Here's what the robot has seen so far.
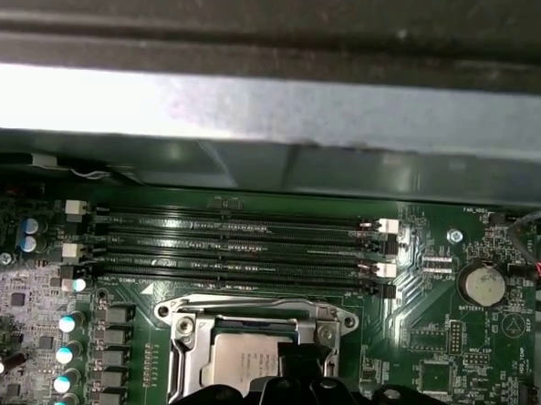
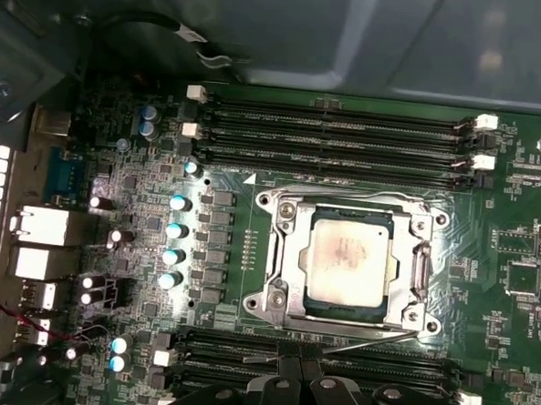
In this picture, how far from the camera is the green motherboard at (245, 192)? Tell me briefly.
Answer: The depth is 7.7 in.
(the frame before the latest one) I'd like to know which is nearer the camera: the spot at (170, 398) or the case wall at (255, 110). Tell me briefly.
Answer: The case wall at (255, 110) is closer to the camera.
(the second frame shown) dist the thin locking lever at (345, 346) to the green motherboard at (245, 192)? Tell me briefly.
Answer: roughly 3.8 in
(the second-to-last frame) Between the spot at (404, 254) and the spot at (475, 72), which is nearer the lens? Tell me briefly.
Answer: The spot at (475, 72) sits closer.
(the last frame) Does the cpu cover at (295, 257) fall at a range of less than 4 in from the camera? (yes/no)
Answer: no
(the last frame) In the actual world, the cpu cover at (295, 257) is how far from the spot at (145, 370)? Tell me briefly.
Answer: Around 3.9 in, point to point.
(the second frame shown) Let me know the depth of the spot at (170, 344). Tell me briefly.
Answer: I'd estimate 6.8 in.
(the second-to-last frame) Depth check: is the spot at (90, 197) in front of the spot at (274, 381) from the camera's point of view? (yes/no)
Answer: no
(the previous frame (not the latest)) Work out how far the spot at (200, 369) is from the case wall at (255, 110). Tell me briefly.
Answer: It's about 6.6 in.
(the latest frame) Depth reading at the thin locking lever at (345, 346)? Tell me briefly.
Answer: Its depth is about 7.3 in.
